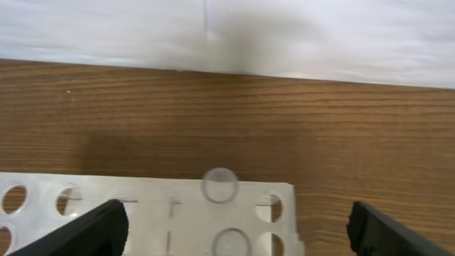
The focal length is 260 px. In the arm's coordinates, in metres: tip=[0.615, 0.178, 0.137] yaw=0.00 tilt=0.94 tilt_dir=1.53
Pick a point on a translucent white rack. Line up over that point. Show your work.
Translucent white rack: pixel (202, 228)
Where the gripper would land: (231, 230)
Error right in the picture ≈ -0.016 m
Error up in the picture ≈ 0.000 m
Picture right, in the arm's axes = (cos(yaw), sin(yaw)) = (cos(0.00), sin(0.00)) = (1.000, 0.000)
Picture up, in the arm's axes = (-sin(yaw), cos(yaw)) = (0.000, 1.000)
Move = error right × picture right + error up × picture up = -0.016 × (1.000, 0.000) + 0.000 × (0.000, 1.000) = (-0.016, 0.000) m
Target = tip + move = (0.615, 0.178) + (-0.016, 0.000) = (0.599, 0.178) m
Distance to move = √((-0.016)² + 0.000²) = 0.016 m
Lined up to begin with (within 0.02 m)? 0.016 < 0.02, so yes
